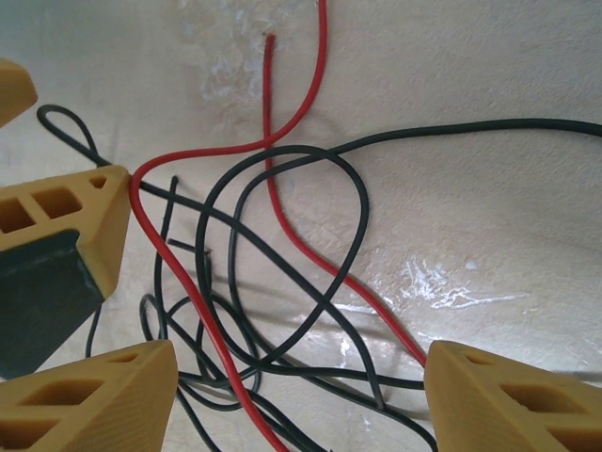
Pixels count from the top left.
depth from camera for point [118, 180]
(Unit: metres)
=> 0.115 metres
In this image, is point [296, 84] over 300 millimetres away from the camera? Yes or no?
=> no
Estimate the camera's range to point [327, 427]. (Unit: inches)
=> 6.8 inches
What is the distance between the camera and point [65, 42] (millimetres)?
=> 222 millimetres
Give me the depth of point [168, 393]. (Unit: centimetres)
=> 9.2 centimetres
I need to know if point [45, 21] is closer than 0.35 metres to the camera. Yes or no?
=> yes
